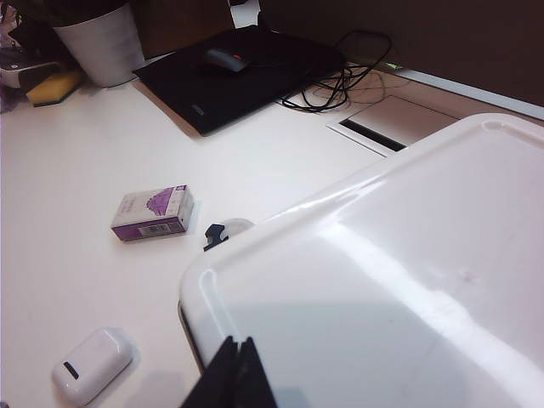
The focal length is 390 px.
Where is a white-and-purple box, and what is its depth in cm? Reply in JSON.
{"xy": [152, 212], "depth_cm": 40.9}
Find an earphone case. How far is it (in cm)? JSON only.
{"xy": [93, 365], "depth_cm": 29.0}
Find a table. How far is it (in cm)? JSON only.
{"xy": [77, 255], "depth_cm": 42.5}
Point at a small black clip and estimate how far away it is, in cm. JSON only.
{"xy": [212, 233], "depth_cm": 37.7}
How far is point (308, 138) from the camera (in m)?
0.507
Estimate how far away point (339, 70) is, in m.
0.643
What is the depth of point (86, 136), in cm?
66.0
